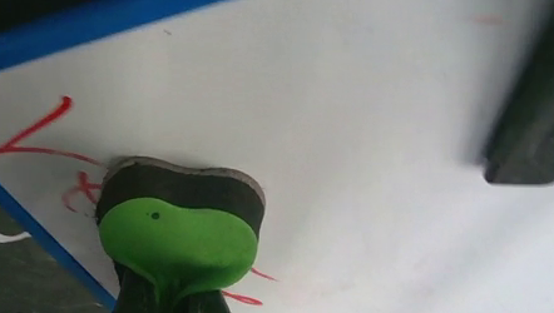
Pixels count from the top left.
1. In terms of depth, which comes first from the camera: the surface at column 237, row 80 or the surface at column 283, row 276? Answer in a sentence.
When the surface at column 237, row 80 and the surface at column 283, row 276 are compared by distance to the camera, the closer is the surface at column 237, row 80.
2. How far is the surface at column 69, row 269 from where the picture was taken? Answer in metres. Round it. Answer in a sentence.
The surface at column 69, row 269 lies at roughly 0.15 metres from the camera.
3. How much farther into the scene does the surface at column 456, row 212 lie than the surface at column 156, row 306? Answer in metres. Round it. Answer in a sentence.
The difference in camera distance, the surface at column 456, row 212 minus the surface at column 156, row 306, is 0.02 metres.
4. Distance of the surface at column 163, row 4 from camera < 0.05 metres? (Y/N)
N.
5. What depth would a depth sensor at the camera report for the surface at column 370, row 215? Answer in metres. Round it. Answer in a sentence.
In this image, the depth of the surface at column 370, row 215 is roughly 0.13 metres.
